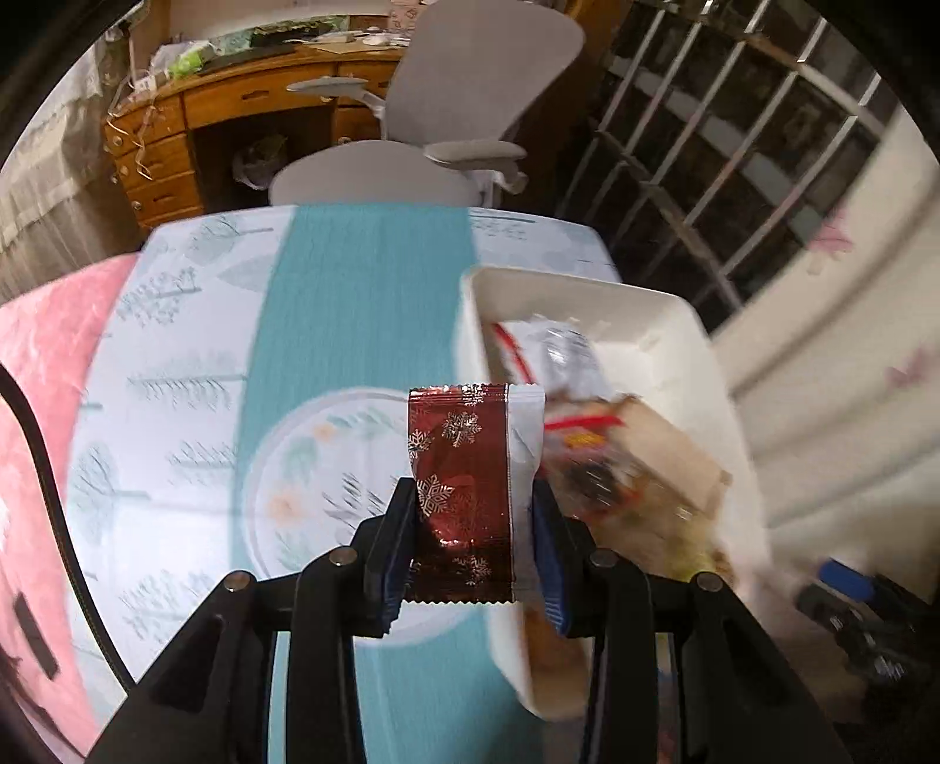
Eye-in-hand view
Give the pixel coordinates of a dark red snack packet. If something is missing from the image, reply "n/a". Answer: <465, 488>
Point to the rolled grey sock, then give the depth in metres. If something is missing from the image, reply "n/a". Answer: n/a
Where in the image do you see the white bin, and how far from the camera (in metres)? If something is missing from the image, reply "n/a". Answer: <587, 294>, 0.308m
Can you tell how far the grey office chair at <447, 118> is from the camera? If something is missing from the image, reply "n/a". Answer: 0.670m
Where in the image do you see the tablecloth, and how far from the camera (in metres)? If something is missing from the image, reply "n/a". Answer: <352, 329>, 0.325m
